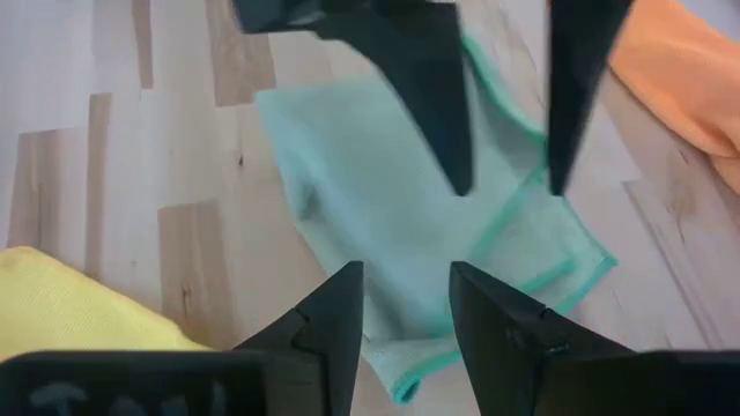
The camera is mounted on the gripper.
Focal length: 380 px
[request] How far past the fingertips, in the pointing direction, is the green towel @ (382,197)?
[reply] Approx. 132 mm.
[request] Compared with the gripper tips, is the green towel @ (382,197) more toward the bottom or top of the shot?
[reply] The green towel @ (382,197) is closer to the top edge than the gripper tips.
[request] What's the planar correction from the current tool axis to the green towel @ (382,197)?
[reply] Move the gripper 4 mm left and 21 mm down.
